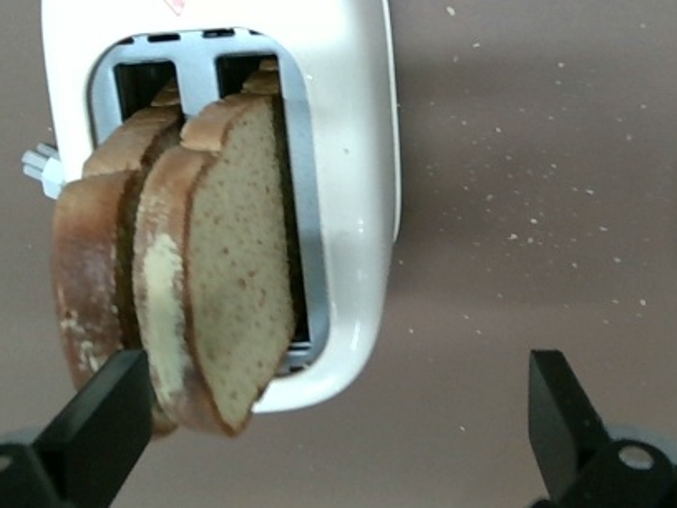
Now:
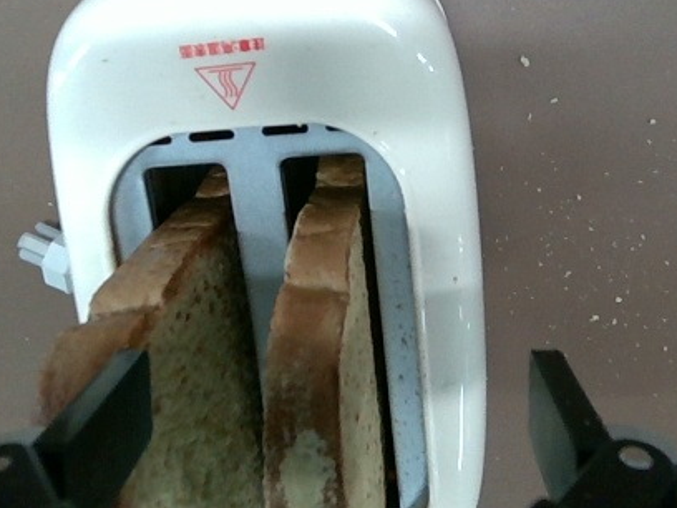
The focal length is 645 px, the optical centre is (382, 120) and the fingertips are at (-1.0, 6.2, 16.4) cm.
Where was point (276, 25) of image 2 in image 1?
out of view
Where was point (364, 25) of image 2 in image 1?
out of view
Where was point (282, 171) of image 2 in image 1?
[217, 67]
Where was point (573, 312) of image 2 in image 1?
[494, 231]
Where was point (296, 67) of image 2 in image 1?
out of view
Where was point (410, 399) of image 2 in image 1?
[315, 253]
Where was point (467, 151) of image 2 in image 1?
[363, 53]
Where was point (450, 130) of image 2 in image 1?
[347, 33]
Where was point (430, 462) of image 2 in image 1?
[330, 307]
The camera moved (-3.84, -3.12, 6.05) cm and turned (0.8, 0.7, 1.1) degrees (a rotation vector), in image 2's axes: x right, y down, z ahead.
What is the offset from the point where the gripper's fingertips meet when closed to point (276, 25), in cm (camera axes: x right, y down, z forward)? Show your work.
Same point in image 1: out of view, so can't triangulate
Depth ≈ 17.5 cm
Right of the camera = (x - centre x) * depth / focal length = (276 - 382) * 17.5 / 645 = -2.9 cm
Down from the camera = (y - centre y) * depth / focal length = (25 - 120) * 17.5 / 645 = -2.6 cm
From the fingertips = (right, down, depth) - fingertips = (-2.9, -2.6, 17.5) - (-1.0, 6.2, 16.4) = (-1.9, -8.8, 1.1) cm
Between the fingers? no
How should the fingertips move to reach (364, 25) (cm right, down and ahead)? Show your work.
Same point in image 1: out of view, so can't triangulate
Depth ≈ 17.6 cm
Right of the camera = (x - centre x) * depth / focal length = (364 - 382) * 17.6 / 645 = -0.5 cm
Down from the camera = (y - centre y) * depth / focal length = (25 - 120) * 17.6 / 645 = -2.6 cm
From the fingertips = (right, down, depth) - fingertips = (-0.5, -2.6, 17.6) - (-1.0, 6.2, 16.4) = (0.5, -8.8, 1.2) cm
Between the fingers? no
